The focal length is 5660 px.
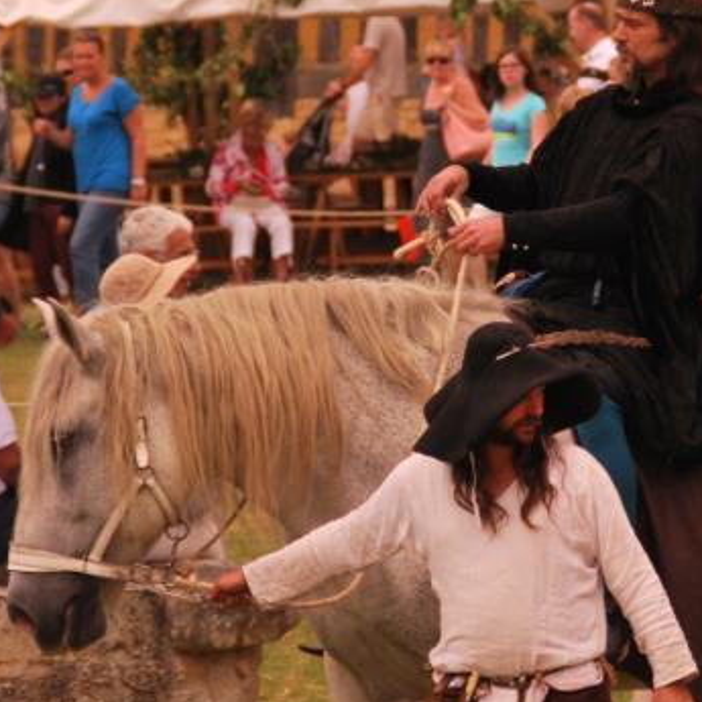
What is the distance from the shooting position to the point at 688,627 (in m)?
13.5

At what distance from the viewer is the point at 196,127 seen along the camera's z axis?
142ft

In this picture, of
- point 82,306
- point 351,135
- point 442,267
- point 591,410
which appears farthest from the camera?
point 351,135

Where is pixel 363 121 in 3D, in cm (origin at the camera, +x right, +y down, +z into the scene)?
(9, -174, 4267)

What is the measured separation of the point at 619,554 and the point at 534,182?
2578mm

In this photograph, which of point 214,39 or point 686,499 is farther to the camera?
point 214,39

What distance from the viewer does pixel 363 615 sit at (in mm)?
12970

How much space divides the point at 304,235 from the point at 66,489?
28.6 meters

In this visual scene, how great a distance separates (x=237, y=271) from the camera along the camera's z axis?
36926 millimetres

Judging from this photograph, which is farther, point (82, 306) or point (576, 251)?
point (82, 306)

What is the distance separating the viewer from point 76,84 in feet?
126

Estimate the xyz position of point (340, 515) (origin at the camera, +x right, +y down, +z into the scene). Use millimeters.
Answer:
(-23, 381, 13077)

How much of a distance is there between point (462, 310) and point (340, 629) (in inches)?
35.3

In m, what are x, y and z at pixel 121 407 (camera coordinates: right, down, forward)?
(-0.51, 0.13, 12.64)

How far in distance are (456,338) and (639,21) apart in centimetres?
99

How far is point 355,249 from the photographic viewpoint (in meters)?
41.8

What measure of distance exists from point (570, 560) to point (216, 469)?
53.7 inches

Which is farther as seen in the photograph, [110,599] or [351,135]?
[351,135]

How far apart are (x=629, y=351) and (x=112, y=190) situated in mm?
21298

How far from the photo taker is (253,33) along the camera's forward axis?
137ft

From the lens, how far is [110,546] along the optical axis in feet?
41.4

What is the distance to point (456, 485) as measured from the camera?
38.3 feet

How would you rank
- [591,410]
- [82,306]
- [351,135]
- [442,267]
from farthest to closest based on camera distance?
[351,135] → [82,306] → [442,267] → [591,410]
